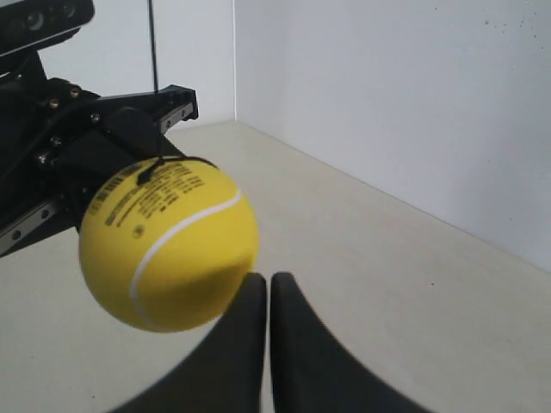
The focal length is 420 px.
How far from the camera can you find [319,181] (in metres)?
0.75

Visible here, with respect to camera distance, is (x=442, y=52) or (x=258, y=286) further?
(x=442, y=52)

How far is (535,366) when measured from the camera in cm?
39.9

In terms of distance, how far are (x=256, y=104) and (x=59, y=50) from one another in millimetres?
393

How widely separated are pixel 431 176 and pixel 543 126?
0.17 metres

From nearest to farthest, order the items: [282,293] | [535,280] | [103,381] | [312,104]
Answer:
[282,293]
[103,381]
[535,280]
[312,104]

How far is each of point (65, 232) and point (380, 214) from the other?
1.485ft

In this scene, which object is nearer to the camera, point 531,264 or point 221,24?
point 531,264

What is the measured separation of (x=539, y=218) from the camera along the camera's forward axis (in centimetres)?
52.2

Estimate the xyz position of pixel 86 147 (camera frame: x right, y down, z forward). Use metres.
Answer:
(-0.082, -0.018, 0.186)

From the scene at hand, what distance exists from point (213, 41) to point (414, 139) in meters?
0.50

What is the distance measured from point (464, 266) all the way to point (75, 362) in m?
0.45

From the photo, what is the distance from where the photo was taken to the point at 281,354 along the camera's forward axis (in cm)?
8.0

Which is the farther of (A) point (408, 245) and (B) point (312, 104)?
(B) point (312, 104)

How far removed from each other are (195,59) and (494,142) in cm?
61.3

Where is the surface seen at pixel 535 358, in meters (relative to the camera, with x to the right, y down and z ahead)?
(0.249, 0.162, 0.408)

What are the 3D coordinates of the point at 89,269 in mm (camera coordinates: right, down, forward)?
(-56, 25, 130)

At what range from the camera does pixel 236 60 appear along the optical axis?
962 mm

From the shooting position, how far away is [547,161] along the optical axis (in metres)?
0.50

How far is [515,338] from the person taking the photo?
43.0 cm

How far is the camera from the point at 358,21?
2.164 ft

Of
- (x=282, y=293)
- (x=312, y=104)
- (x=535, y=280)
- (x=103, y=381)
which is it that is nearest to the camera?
(x=282, y=293)

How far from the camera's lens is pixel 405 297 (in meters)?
0.48
